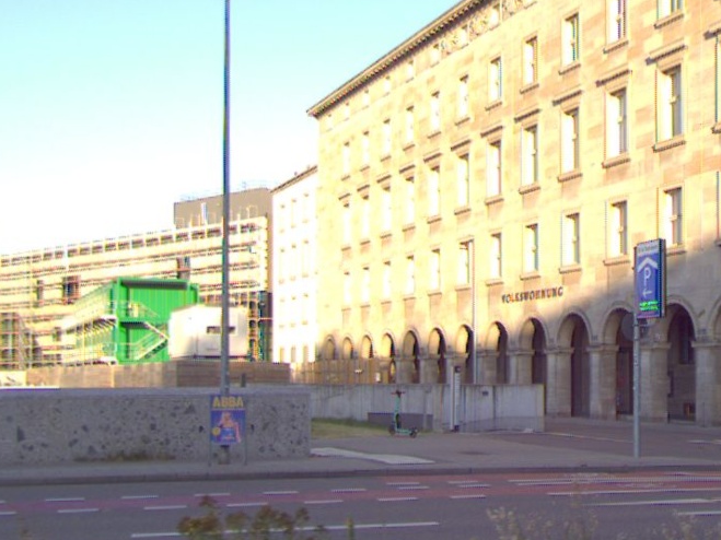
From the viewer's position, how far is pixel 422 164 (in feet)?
197

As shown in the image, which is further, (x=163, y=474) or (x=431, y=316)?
(x=431, y=316)

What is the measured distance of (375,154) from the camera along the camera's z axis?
6708 cm

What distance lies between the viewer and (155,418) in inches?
919

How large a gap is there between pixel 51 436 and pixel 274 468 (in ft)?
18.8

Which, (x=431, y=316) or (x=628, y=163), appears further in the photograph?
(x=431, y=316)

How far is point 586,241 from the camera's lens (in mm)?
43926

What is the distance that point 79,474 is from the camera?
18656 millimetres

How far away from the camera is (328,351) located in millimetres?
71628

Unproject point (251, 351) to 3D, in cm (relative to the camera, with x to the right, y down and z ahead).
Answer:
(-577, 434, 6051)

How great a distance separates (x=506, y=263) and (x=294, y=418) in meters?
27.7

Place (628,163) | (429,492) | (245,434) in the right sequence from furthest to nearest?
(628,163) → (245,434) → (429,492)

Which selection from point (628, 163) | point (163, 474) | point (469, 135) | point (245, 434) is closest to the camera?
point (163, 474)

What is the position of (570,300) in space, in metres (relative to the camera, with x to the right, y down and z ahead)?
(8.91, 1.16, 44.95)

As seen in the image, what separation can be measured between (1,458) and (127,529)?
1120 cm

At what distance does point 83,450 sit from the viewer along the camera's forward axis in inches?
898

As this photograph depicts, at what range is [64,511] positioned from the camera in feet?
42.3

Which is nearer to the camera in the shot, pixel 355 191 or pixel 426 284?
pixel 426 284

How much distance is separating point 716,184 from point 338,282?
39165mm

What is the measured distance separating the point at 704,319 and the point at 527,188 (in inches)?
558

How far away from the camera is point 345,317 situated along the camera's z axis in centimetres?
7149

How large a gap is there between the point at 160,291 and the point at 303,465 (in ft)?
211

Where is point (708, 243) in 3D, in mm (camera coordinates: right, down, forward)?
(12109, -968, 36444)
